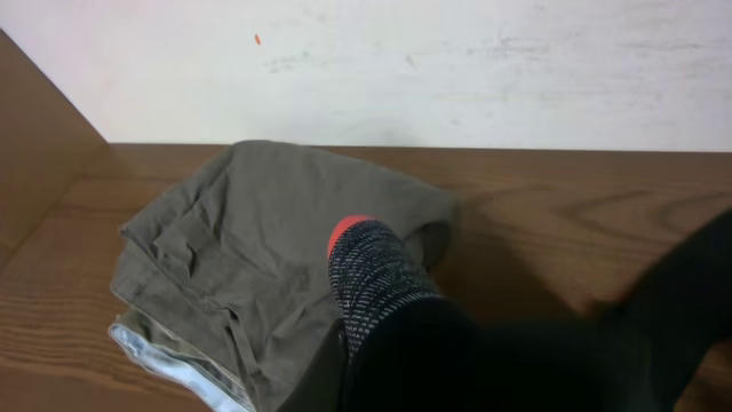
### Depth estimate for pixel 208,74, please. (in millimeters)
480 millimetres

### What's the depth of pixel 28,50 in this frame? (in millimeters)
496 millimetres

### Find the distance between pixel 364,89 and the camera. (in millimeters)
461 millimetres

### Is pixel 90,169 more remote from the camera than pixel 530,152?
Yes

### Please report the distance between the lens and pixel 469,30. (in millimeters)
382 millimetres

